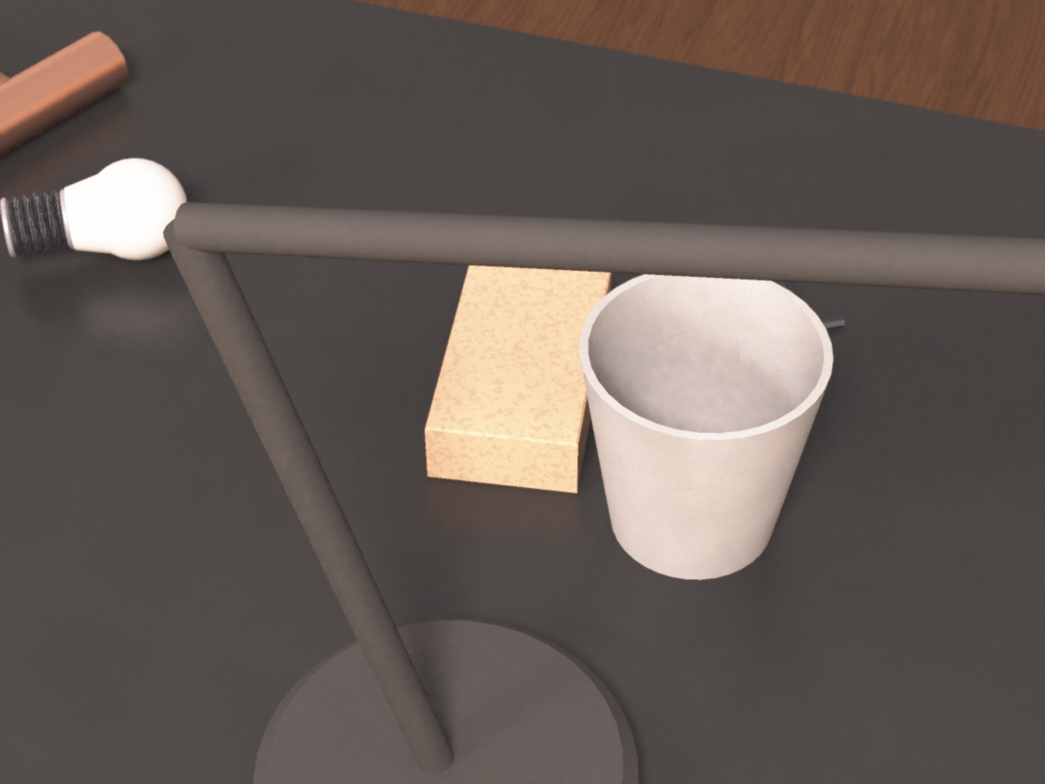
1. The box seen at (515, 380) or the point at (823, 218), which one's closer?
the box seen at (515, 380)
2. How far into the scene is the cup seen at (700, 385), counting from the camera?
approx. 69.9 centimeters
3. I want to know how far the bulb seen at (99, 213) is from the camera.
approx. 77.9 centimeters
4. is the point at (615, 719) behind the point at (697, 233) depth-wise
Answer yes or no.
yes
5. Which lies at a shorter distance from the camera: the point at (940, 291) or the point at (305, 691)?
the point at (305, 691)
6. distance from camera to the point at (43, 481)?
approx. 71.7 centimeters
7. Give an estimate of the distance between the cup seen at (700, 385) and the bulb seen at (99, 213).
approx. 26.0 centimeters
